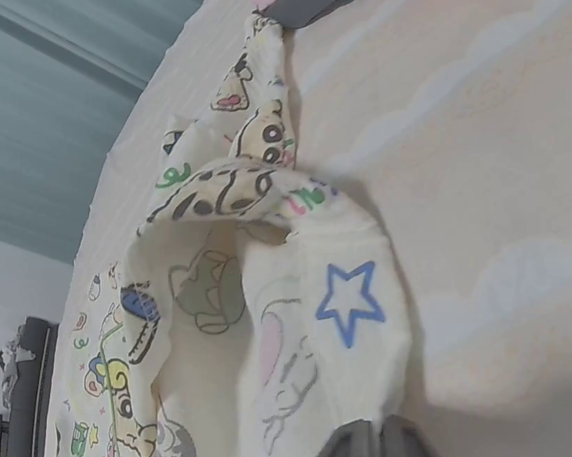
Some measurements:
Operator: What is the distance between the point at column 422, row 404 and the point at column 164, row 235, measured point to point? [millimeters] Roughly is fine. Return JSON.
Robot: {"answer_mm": 103}
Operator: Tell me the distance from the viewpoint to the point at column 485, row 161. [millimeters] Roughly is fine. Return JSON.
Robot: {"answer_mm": 90}
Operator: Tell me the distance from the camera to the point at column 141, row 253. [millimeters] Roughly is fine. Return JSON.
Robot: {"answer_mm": 131}
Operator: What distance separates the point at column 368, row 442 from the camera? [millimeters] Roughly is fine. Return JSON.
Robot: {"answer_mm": 74}
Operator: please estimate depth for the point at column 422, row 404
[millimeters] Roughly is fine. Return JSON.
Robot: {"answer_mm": 82}
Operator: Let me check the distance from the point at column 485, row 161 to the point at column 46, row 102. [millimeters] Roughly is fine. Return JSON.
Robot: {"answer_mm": 1970}
